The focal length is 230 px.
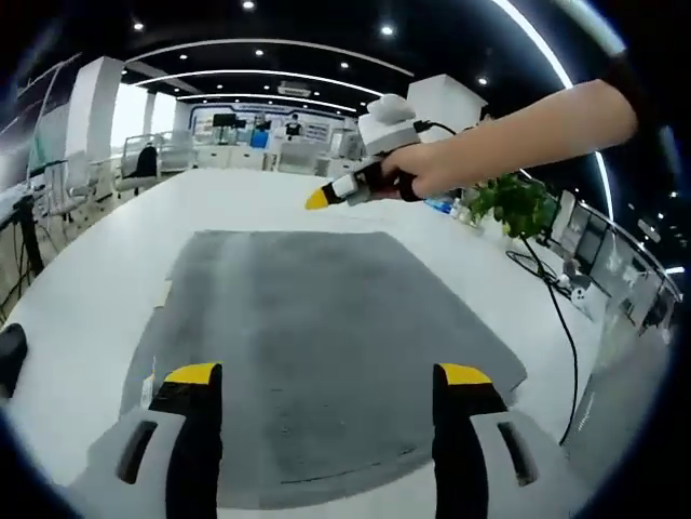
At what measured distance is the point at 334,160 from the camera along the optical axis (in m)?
2.638

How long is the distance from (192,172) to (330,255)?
2.718 ft

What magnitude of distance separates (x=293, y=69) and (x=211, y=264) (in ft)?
18.085

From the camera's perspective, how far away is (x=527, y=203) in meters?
0.568

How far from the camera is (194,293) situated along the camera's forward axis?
202 mm

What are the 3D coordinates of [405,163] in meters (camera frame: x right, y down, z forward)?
(0.078, -0.114, 0.237)

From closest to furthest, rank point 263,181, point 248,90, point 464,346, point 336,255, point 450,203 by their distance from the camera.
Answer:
1. point 464,346
2. point 336,255
3. point 263,181
4. point 450,203
5. point 248,90

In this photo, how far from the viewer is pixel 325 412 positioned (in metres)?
0.132

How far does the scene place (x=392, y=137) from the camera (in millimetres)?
241

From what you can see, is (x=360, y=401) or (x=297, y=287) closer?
(x=360, y=401)

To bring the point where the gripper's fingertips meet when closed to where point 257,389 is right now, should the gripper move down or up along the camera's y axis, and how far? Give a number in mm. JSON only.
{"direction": "down", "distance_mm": 38}

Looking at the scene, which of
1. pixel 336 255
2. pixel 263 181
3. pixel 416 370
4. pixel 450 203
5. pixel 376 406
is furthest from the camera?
pixel 450 203

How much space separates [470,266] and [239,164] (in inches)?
103.34

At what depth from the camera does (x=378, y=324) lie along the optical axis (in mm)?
224

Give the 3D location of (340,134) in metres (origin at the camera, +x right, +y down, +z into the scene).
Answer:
(0.053, -2.164, 3.421)

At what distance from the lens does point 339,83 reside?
402.8 cm

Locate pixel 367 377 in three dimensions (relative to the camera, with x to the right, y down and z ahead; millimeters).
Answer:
(24, 91, 165)

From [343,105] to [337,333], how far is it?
6.555 m

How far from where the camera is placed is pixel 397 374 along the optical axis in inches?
6.77

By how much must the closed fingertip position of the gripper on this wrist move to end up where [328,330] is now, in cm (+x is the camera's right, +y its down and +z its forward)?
(-0.6, 1.1, 8.1)

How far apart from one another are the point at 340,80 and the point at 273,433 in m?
5.780

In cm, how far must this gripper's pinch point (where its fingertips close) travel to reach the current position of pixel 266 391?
6.3

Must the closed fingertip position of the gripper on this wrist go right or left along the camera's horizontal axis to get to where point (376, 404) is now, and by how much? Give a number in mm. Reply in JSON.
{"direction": "right", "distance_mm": 31}

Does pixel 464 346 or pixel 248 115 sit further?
pixel 248 115

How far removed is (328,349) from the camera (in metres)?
0.185

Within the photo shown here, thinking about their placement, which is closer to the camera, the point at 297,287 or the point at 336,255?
the point at 297,287

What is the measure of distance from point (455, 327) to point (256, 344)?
0.218m
